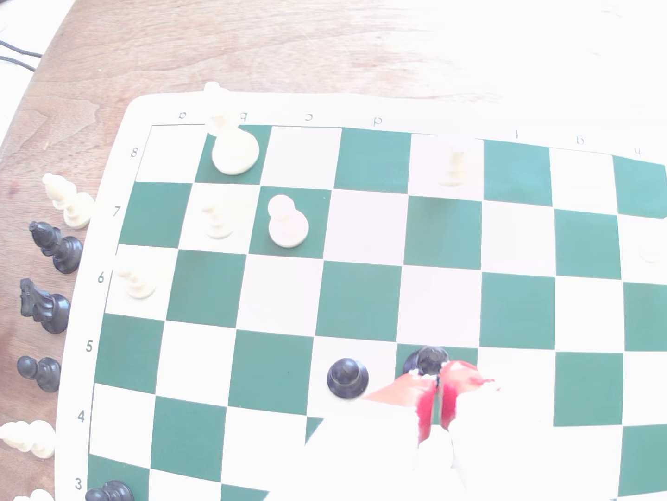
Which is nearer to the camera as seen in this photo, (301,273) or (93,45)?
(301,273)

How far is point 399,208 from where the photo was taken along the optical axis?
279 mm

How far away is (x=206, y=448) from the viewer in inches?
9.62

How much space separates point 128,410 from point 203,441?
4.2 cm

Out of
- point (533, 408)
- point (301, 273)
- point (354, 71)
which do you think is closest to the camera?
point (533, 408)

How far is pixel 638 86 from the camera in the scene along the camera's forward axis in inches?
11.86

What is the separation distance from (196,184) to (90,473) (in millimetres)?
164

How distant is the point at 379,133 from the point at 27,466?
271mm

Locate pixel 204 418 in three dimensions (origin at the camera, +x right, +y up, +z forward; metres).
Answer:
(-0.061, -0.078, 0.250)

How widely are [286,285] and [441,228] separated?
80 mm

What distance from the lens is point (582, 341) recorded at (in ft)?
0.820

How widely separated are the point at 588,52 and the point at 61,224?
0.337 metres

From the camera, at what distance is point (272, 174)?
29.1 centimetres

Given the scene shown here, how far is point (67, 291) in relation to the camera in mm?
277

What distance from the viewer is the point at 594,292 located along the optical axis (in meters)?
0.258

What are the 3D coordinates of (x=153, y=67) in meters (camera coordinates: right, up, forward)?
(-0.117, 0.116, 0.327)

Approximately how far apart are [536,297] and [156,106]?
236 mm

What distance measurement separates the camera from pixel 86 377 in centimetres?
25.9

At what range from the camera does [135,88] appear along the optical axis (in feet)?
1.056

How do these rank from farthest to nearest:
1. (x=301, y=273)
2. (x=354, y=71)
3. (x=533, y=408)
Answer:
(x=354, y=71), (x=301, y=273), (x=533, y=408)

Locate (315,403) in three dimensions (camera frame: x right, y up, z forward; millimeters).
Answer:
(-9, -69, 249)

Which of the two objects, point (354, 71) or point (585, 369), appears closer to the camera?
point (585, 369)

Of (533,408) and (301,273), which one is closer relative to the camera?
(533,408)
